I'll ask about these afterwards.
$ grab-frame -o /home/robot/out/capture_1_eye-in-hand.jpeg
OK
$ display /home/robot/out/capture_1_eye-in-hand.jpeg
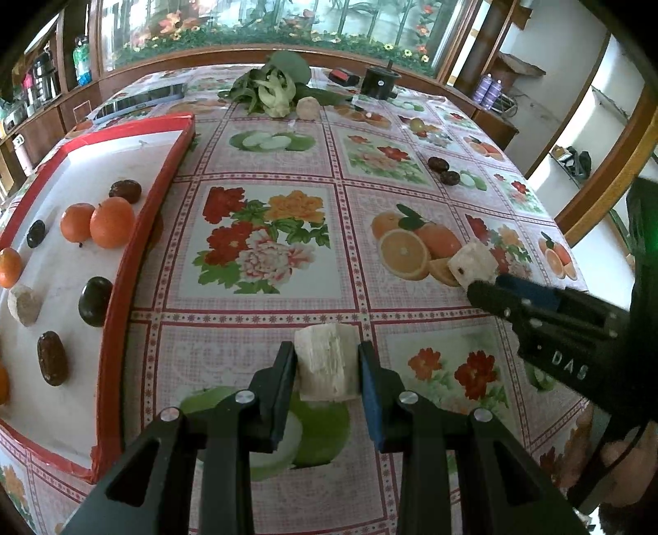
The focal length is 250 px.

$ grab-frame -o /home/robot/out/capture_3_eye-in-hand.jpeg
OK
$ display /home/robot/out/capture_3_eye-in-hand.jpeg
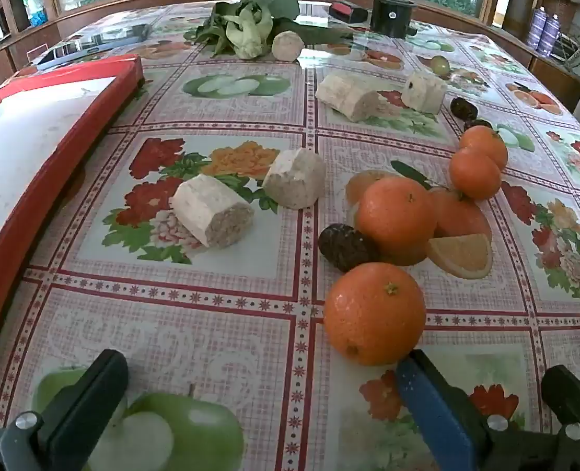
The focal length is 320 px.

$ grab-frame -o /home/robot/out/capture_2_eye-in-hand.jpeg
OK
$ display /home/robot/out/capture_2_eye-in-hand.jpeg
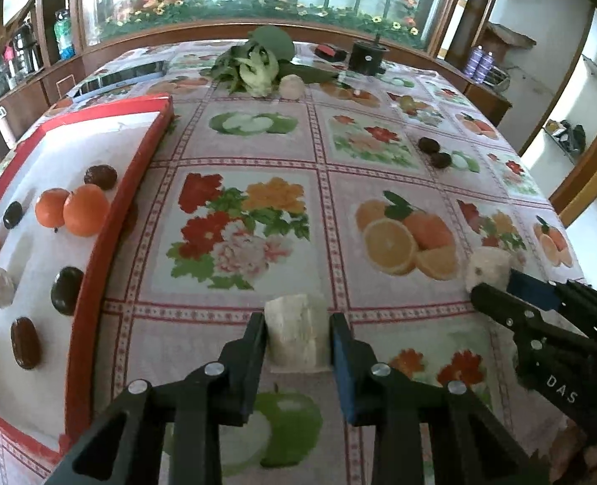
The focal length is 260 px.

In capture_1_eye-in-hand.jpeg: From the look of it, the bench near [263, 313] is 135 millimetres from the camera.
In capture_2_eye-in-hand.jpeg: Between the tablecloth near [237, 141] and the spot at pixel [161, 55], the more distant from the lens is the spot at pixel [161, 55].
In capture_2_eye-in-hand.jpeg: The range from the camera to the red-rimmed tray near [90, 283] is 98 millimetres.
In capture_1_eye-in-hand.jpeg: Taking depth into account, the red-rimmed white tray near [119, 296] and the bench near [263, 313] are 81 millimetres apart.
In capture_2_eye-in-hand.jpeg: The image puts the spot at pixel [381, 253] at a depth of 167 millimetres.
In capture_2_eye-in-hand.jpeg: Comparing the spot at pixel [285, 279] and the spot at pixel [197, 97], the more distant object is the spot at pixel [197, 97].
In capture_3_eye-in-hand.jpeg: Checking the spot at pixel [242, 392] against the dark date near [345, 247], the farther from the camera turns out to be the dark date near [345, 247].
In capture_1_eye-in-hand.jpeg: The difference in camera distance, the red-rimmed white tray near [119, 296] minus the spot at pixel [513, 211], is -166 millimetres.
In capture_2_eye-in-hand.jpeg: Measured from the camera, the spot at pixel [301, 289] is 143 millimetres away.
